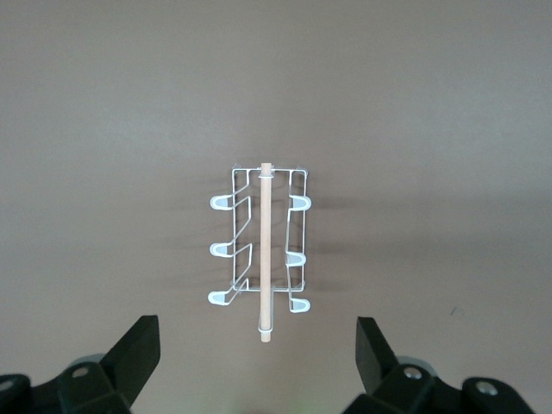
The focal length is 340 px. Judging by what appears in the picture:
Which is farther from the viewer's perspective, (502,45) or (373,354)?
(502,45)

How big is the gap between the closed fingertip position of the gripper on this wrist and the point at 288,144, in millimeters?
475

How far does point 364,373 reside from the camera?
0.438ft

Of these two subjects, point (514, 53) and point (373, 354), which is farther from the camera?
point (514, 53)

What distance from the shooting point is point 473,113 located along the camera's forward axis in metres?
0.59

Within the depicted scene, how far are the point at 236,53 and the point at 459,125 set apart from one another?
1.361ft

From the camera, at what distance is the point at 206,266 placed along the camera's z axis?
63.9 centimetres

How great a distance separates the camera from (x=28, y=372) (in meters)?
0.67

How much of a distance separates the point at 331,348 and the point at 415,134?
0.44 meters

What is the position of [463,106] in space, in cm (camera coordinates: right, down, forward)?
(32.9, -18.5, 59.0)

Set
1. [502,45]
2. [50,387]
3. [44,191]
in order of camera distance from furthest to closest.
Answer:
1. [44,191]
2. [502,45]
3. [50,387]

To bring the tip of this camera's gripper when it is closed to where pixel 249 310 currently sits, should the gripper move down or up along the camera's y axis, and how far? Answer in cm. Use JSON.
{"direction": "down", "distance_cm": 13.1}

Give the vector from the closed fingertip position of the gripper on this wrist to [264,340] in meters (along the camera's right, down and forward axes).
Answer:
(-0.010, 0.120, 0.305)

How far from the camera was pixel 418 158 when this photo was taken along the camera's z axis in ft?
1.98

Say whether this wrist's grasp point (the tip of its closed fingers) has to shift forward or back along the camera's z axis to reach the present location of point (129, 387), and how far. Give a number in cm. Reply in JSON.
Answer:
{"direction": "back", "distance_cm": 4.0}

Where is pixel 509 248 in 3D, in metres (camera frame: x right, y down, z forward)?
(0.438, 0.072, 0.629)

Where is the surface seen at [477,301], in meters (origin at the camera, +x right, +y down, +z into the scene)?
(0.387, 0.177, 0.645)

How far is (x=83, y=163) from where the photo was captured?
60.9 cm

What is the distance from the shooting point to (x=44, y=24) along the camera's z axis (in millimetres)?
573

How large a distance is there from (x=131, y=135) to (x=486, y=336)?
78.1 cm

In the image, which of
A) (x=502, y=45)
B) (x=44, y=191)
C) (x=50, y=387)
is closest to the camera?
(x=50, y=387)

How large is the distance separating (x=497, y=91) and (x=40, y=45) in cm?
80.5

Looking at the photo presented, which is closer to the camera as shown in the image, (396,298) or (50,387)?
(50,387)

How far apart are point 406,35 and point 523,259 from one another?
46.9 centimetres

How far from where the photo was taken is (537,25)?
568 millimetres

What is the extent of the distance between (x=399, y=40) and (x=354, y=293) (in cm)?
46.5

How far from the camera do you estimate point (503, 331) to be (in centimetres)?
65.4
